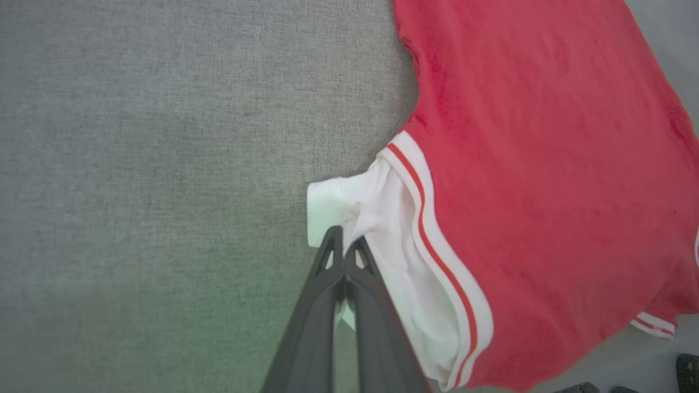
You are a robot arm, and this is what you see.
Depth of pixel (176, 46) from the viewer?
Answer:
13.6 centimetres
From where the camera stands, is pixel (322, 108) or pixel (499, 20) closer?
Answer:
pixel (322, 108)
Do you think pixel (475, 267) or pixel (212, 234) is closer to the camera?
Answer:
pixel (212, 234)
Depth of pixel (229, 188) from the viewer?
Answer:
13.2 centimetres
